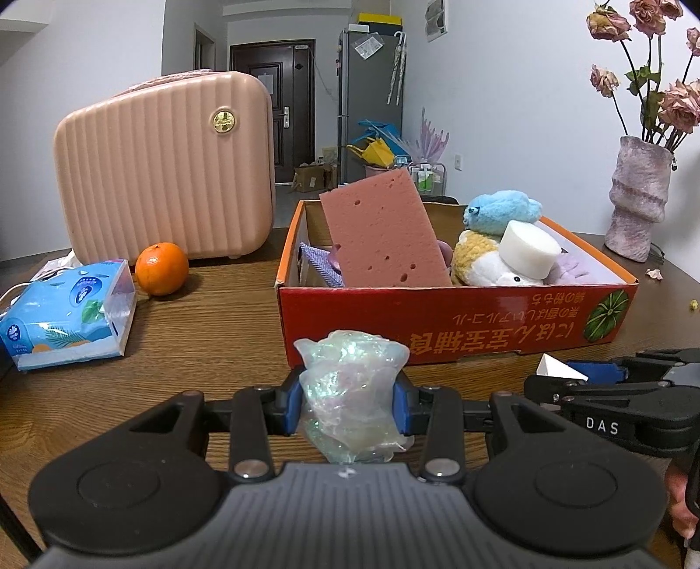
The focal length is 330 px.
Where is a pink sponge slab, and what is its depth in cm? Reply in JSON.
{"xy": [383, 233], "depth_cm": 22.4}
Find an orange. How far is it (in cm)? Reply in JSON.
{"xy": [161, 265], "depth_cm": 30.7}
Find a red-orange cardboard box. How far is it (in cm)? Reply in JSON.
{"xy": [443, 324], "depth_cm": 22.0}
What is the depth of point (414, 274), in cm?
21.4
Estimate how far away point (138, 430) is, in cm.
6.9
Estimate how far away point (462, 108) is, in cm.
154.9
